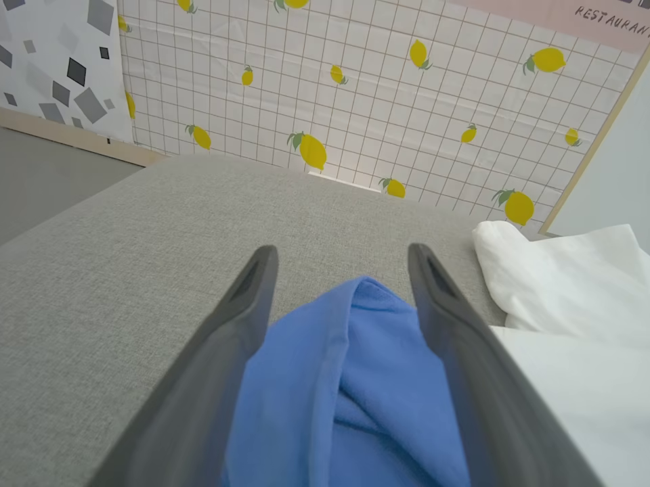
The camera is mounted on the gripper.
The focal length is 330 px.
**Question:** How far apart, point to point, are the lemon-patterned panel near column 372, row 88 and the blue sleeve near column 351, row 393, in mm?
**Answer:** 794

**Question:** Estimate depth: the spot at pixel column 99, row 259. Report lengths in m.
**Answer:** 0.255

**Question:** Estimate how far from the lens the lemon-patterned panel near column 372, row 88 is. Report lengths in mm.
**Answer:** 811

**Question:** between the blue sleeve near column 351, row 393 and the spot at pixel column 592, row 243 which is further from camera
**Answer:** spot at pixel column 592, row 243

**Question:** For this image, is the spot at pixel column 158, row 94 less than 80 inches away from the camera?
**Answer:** yep

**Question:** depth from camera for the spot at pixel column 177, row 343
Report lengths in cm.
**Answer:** 20.3

